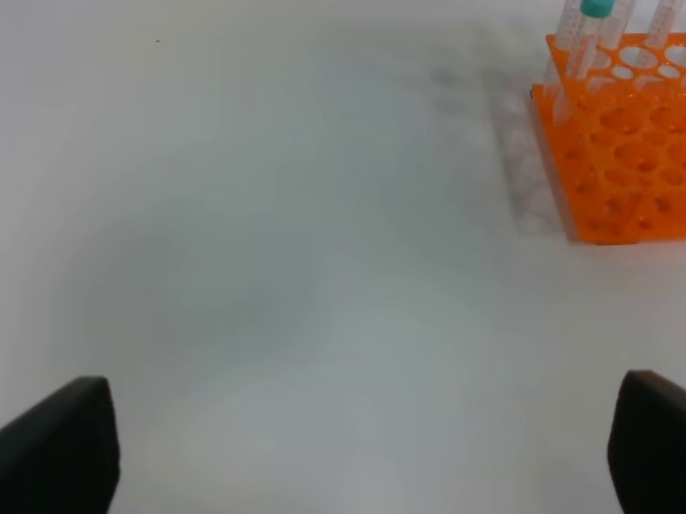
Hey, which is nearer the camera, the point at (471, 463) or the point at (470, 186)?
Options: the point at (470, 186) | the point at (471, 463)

the point at (471, 463)

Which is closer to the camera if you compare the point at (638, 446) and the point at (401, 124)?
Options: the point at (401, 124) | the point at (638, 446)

the point at (638, 446)

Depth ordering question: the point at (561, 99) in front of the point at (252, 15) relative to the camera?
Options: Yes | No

Yes

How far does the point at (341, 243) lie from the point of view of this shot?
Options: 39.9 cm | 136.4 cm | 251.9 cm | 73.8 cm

39.9 cm

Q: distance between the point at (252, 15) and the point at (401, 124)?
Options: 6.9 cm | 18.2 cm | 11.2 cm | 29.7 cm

18.2 cm

